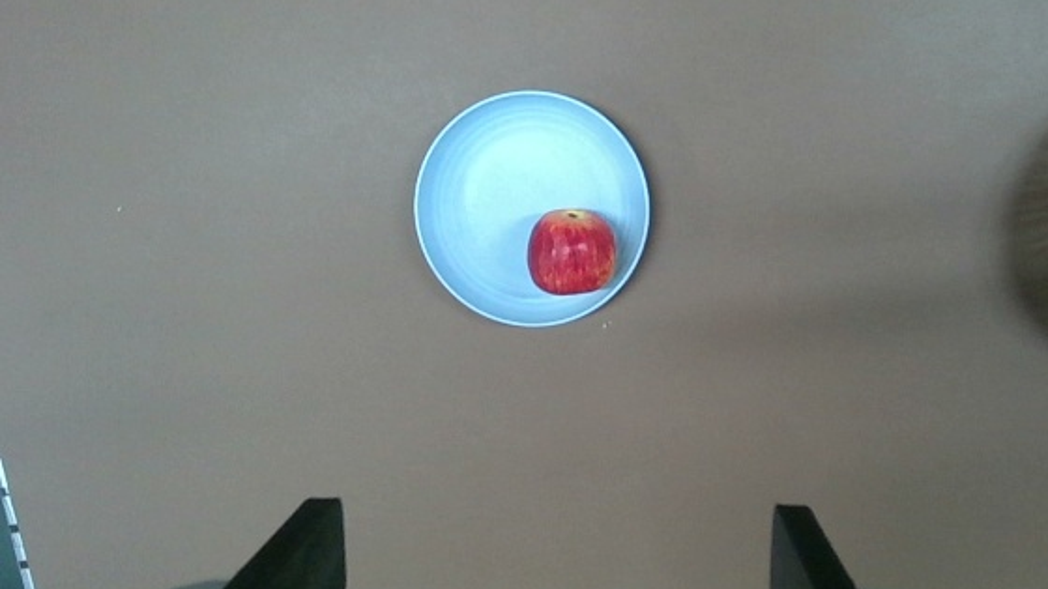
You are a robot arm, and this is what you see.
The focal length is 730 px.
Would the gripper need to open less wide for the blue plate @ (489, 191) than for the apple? no
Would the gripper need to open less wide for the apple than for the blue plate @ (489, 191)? yes
